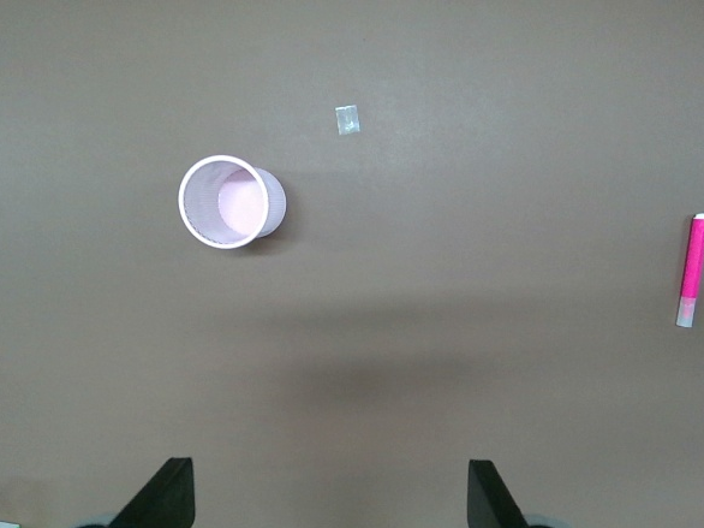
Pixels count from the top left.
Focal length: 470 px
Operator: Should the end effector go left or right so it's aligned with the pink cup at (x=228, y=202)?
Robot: Left
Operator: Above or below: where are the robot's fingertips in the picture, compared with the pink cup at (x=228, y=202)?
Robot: Below
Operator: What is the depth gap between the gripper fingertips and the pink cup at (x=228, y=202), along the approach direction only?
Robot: 388 mm
